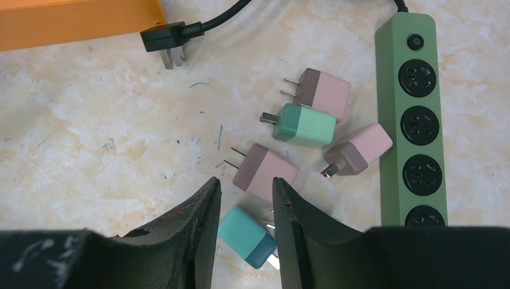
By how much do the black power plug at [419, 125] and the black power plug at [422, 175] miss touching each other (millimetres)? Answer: Approximately 10 millimeters.
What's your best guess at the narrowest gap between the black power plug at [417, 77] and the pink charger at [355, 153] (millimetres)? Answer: Approximately 49 millimeters.
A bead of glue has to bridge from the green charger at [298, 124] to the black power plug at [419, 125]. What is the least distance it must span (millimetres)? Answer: Approximately 66 millimeters.
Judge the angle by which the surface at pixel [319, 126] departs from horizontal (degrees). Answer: Approximately 5°.
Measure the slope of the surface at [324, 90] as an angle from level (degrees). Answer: Approximately 2°.
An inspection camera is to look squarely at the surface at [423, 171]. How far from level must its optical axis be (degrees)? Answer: Approximately 86°.
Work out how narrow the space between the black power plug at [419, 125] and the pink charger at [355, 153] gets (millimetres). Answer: Approximately 23 millimeters.
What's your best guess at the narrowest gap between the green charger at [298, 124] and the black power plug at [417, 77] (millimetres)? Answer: Approximately 78 millimeters.
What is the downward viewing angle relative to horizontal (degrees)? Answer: Approximately 81°.
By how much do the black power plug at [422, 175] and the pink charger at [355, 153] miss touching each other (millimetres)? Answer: Approximately 26 millimeters.
